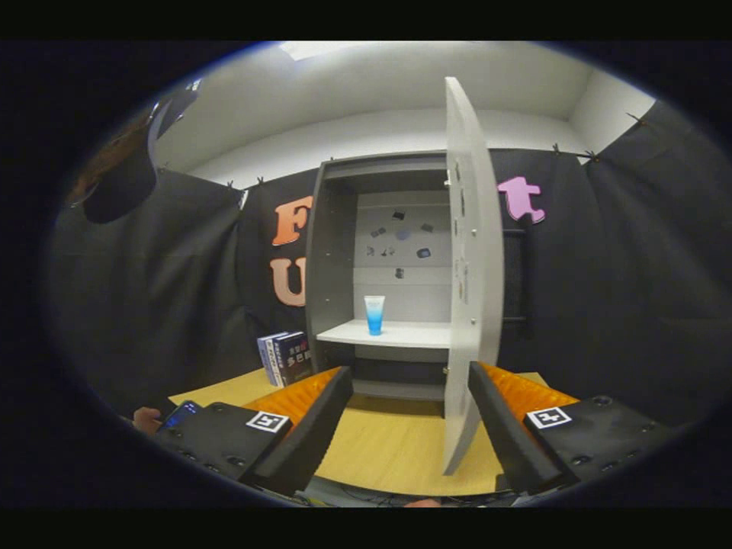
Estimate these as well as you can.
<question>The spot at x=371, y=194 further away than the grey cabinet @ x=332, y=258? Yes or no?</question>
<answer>yes</answer>
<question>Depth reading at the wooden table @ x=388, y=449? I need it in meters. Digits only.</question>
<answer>0.454</answer>
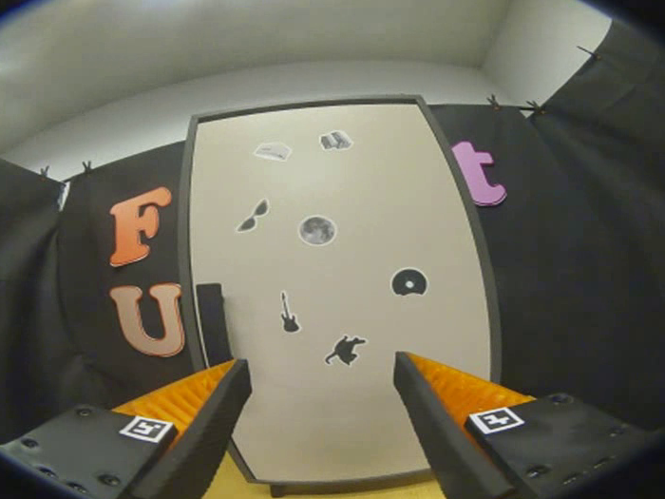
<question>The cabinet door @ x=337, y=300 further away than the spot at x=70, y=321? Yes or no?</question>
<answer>no</answer>
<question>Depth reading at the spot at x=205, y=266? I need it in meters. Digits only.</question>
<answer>0.340</answer>
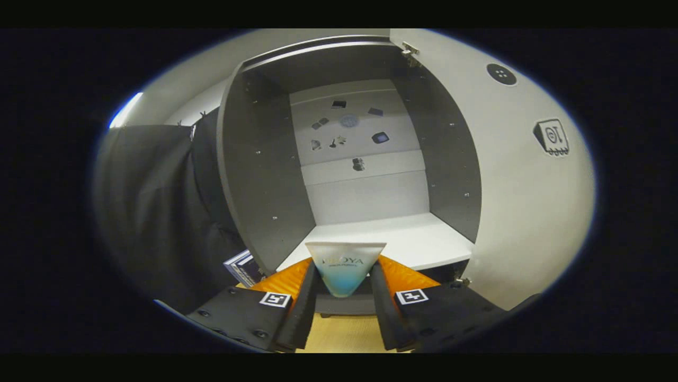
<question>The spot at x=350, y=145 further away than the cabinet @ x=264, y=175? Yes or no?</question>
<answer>yes</answer>
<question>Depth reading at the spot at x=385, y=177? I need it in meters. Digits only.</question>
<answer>0.498</answer>
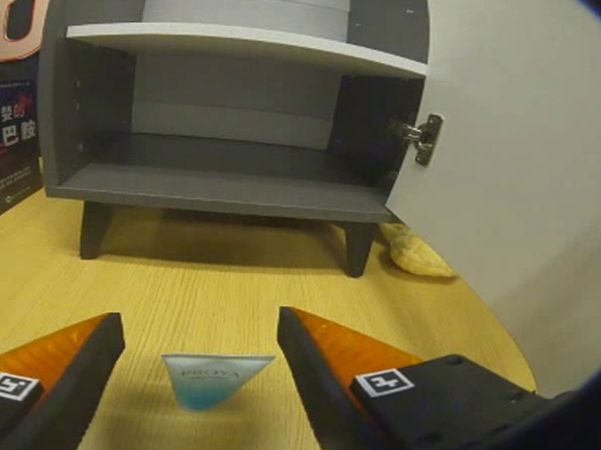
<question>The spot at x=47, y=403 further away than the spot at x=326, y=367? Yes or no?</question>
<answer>no</answer>
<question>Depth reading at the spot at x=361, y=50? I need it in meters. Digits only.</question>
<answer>0.309</answer>
